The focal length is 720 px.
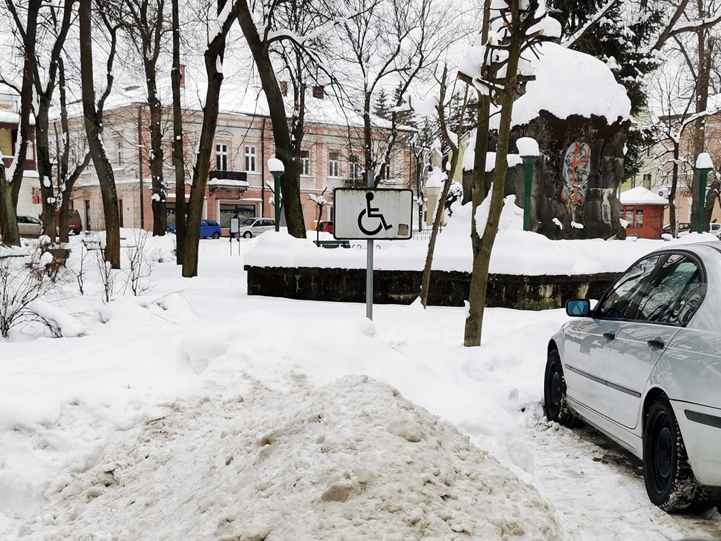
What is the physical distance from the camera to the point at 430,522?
9.33 ft

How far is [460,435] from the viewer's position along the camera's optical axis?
3.92m

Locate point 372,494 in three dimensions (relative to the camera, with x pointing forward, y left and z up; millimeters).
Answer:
(2947, -49, -919)

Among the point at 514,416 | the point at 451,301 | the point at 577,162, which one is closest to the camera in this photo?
the point at 514,416

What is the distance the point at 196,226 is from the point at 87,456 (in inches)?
473

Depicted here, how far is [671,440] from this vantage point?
3.76 m

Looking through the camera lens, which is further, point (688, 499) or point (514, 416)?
point (514, 416)

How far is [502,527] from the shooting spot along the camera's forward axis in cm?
290

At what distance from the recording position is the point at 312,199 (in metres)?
52.2

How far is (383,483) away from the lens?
302 cm

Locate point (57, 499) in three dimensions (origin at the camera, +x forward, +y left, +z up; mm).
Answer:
(3752, 1572, -1186)

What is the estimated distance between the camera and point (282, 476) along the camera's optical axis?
3180 mm

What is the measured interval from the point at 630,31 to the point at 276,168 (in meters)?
15.4

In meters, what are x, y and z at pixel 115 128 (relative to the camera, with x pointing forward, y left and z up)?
(49.20, 16.70, 9.69)

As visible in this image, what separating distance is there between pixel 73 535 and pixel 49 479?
1.93 feet

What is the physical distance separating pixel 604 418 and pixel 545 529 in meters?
1.88

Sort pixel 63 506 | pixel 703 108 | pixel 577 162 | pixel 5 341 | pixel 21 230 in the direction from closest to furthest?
pixel 63 506, pixel 5 341, pixel 577 162, pixel 703 108, pixel 21 230

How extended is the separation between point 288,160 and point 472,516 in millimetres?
13219

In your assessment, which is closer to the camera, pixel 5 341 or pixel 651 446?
pixel 651 446

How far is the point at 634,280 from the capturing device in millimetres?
4968

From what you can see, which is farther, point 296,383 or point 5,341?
point 5,341

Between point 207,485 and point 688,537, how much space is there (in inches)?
94.8

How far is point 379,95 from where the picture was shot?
51.7m
